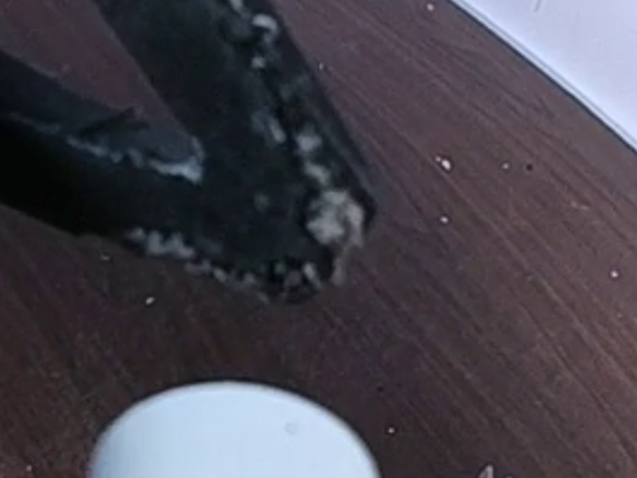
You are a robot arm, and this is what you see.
The image puts the point at (99, 150) at a depth of 70 mm.
The point at (443, 78) sits 644 mm from the camera.
The segment joining the point at (580, 70) and the point at (472, 121) has a length of 150 mm.
The range from the camera to the point at (568, 140) is 623 mm.
The point at (580, 70) is more remote from the camera than the point at (66, 58) by 117 mm.
